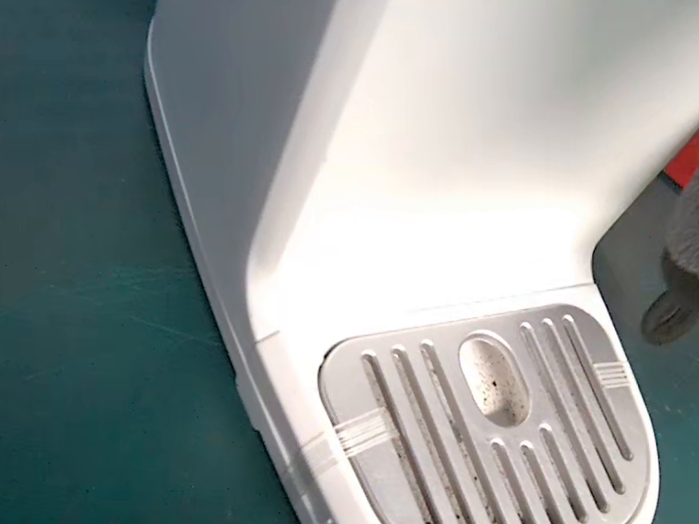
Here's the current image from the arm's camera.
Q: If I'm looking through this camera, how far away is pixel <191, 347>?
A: 17.7cm.
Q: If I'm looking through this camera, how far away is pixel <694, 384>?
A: 23.0cm.
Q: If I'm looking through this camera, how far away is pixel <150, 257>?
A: 18.6cm.
